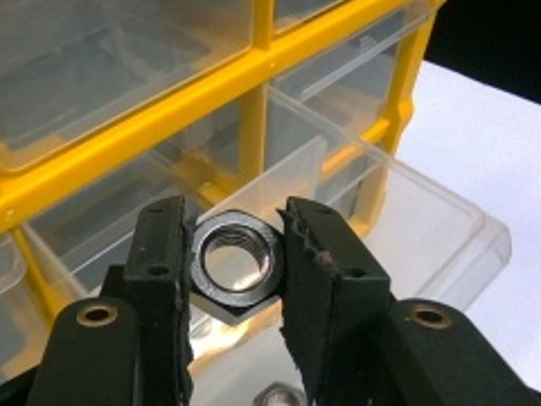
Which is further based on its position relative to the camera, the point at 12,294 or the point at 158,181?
the point at 158,181

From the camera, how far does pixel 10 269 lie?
0.146m

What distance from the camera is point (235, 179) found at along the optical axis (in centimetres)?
26.2

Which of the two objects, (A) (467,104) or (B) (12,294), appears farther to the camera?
(A) (467,104)

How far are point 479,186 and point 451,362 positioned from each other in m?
0.438

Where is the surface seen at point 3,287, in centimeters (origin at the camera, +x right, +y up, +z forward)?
(-8.5, -2.7, 14.4)

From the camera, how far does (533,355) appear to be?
0.359 m

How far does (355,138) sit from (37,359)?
0.525 ft

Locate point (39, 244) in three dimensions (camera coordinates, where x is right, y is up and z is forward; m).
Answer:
(-0.073, -0.013, 0.144)

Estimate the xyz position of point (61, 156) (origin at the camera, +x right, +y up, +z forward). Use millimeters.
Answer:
(-69, 15, 154)

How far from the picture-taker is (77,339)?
63mm

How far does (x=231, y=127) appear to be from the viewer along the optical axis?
0.243 metres

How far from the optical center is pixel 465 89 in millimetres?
581

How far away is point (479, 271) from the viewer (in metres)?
0.165

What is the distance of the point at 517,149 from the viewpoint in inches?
20.07

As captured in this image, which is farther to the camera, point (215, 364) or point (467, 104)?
point (467, 104)

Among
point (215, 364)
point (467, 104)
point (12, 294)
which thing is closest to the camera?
point (12, 294)

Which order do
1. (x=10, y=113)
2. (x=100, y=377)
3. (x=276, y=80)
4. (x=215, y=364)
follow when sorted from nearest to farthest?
(x=100, y=377), (x=10, y=113), (x=276, y=80), (x=215, y=364)

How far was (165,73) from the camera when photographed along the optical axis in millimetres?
174

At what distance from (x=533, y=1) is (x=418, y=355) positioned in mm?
751

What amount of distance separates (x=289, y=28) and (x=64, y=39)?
0.346 ft

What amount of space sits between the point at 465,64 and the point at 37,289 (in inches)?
29.80
